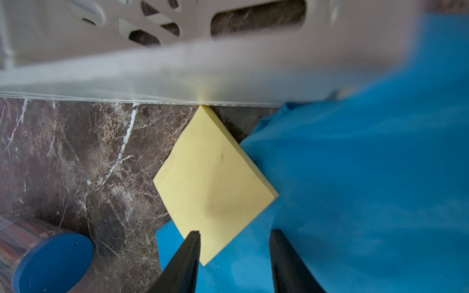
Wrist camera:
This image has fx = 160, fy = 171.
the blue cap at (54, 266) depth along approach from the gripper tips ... 52 mm
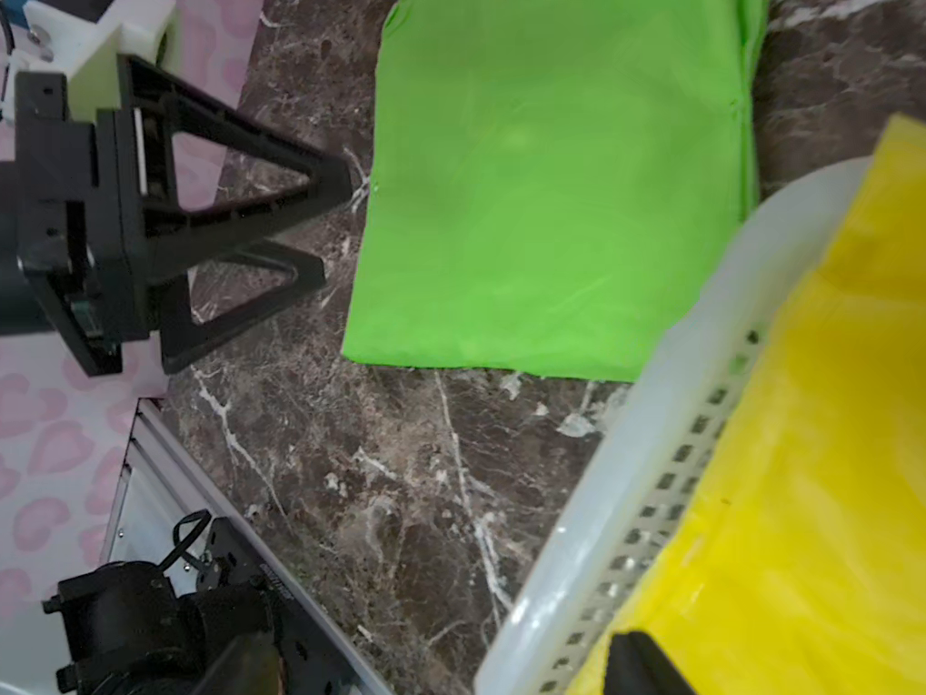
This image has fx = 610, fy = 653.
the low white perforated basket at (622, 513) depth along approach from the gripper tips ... 87 mm
